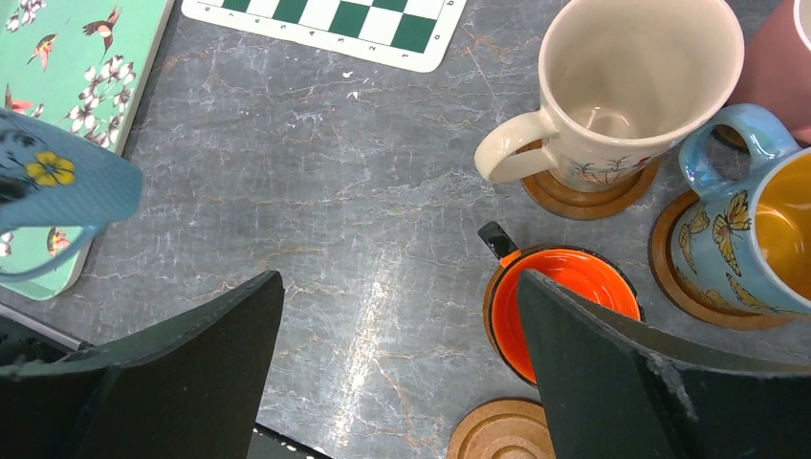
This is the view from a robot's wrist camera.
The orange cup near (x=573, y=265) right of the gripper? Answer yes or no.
yes
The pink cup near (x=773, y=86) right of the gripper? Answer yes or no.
yes
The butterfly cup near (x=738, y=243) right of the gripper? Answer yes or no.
yes
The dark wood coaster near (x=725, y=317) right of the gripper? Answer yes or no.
yes
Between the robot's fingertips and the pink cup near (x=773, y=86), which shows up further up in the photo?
The pink cup near (x=773, y=86) is further up in the photo.
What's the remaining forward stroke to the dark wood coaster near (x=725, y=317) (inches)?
Estimated 2.2 inches.
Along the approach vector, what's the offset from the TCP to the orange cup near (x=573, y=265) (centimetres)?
Close to 6.1 centimetres.
